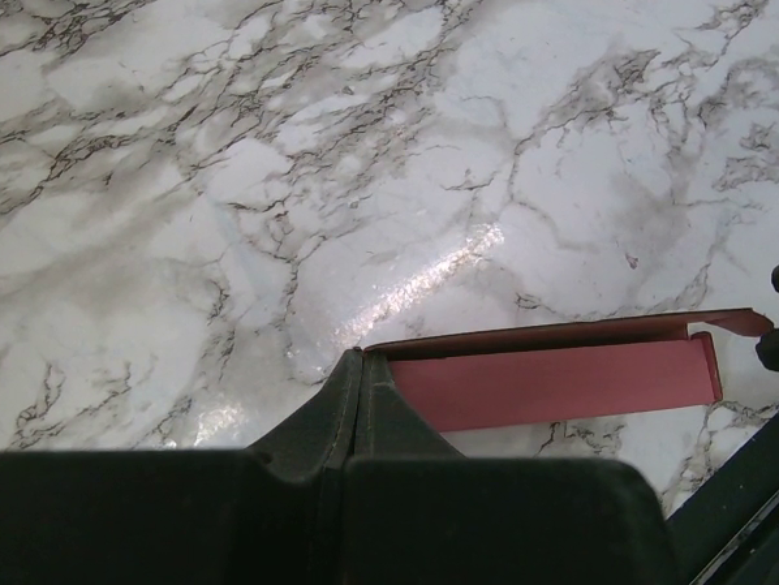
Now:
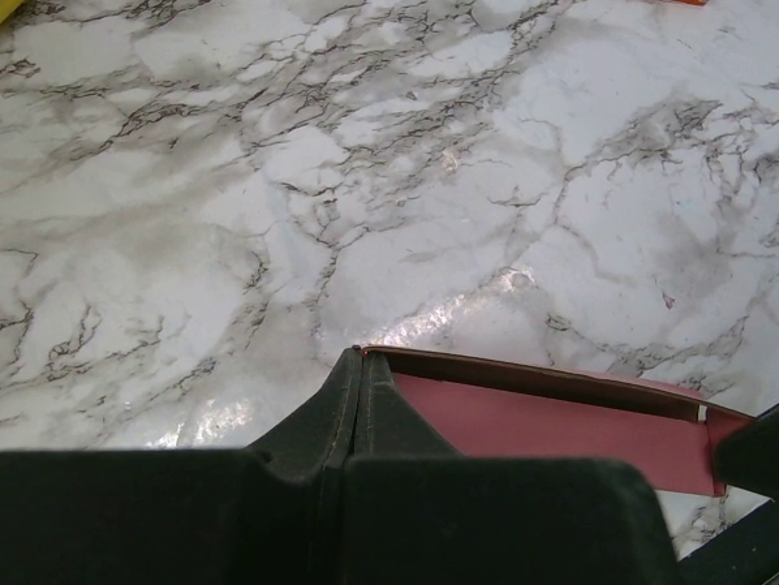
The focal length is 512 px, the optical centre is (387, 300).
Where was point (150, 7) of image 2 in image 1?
[57, 34]
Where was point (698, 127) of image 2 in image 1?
[639, 79]
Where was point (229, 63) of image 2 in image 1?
[153, 83]
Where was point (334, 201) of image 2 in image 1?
[285, 213]
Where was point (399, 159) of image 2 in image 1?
[345, 159]
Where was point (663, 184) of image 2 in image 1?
[612, 143]
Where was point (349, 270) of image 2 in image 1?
[312, 282]
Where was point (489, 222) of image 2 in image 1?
[445, 210]
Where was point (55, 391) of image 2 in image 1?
hidden
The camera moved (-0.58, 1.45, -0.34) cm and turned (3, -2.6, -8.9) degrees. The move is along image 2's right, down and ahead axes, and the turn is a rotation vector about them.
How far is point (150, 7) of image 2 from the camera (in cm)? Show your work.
Match in image 1: (57, 34)
Lens distortion: small
Without the rotation = (57, 34) rotated by (-3, 2.6, 8.9) degrees = (137, 30)
Parallax in y = 30 - 7 = 23 px
Pixels from centre = 30 - 300 = -270 px
Depth = (focal length * move down - pixels from centre * move ahead) / parallax = (512 * 1.45 - (-270) * (-0.34)) / 23 = (742.4 - 91.8) / 23 = 650.6 / 23 = 28.3 cm
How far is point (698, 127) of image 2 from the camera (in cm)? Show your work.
Match in image 1: (639, 79)
Lens distortion: small
Without the rotation = (639, 79) rotated by (-3, 2.6, 8.9) degrees = (693, 148)
Parallax in y = 148 - 127 = 21 px
Pixels from centre = 148 - 300 = -152 px
Depth = (focal length * move down - pixels from centre * move ahead) / parallax = (512 * 1.45 - (-152) * (-0.34)) / 21 = (742.4 - 51.68) / 21 = 690.72 / 21 = 32.9 cm
